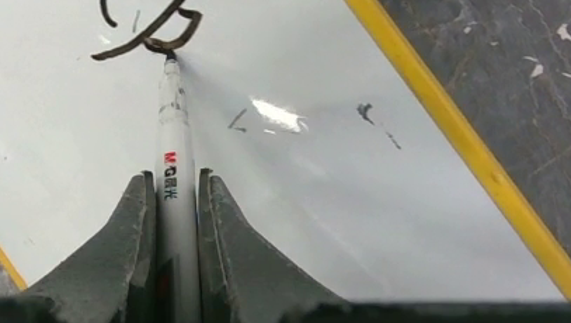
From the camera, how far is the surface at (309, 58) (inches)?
Approximately 6.6 in.
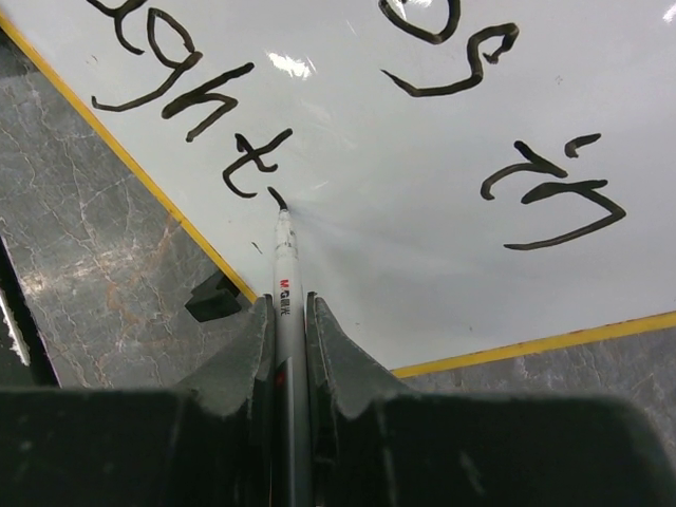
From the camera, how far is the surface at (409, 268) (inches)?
Approximately 7.3 in.
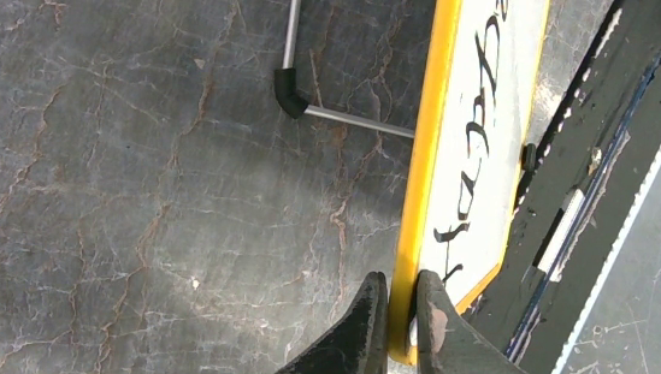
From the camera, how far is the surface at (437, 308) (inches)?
Approximately 4.3 in.
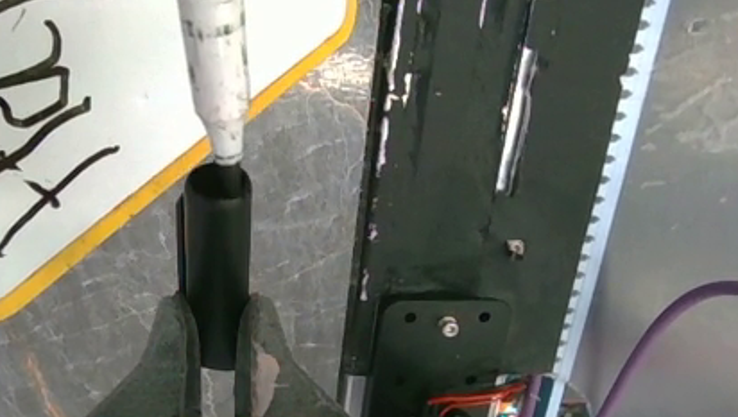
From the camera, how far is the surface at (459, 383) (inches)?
Approximately 17.4 in.
